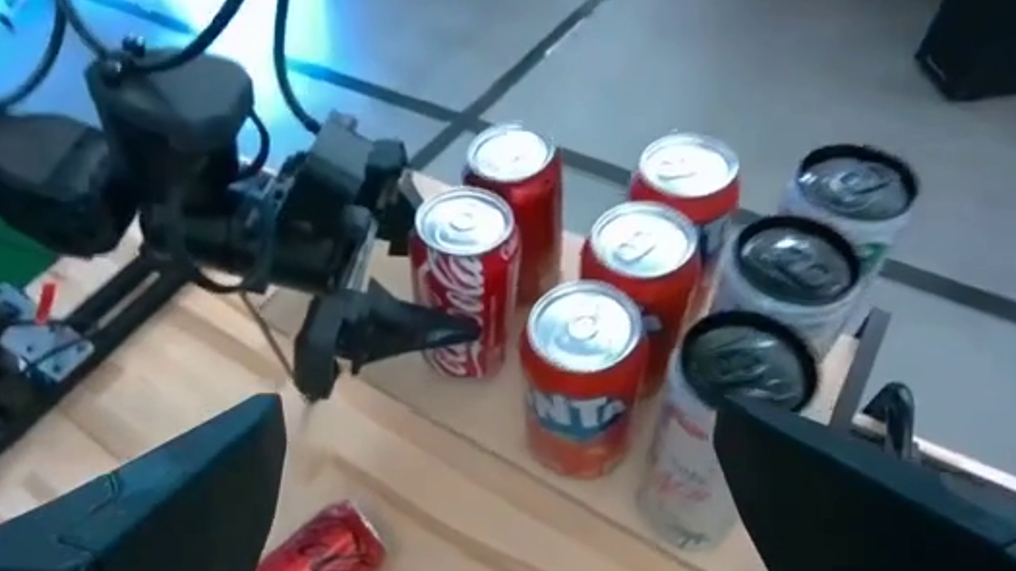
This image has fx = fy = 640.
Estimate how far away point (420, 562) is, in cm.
52.2
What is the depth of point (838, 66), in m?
2.127
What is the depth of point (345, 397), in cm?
62.7
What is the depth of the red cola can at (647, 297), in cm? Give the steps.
Real span ~ 6.1 cm
Edges: (581, 273), (685, 311)
Span in the image = sqrt((685 - 581)**2 + (311 - 273)**2) = 111 px
Depth = focal length * real span / span in the image = 640 * 6.1 / 111 = 35.2 cm
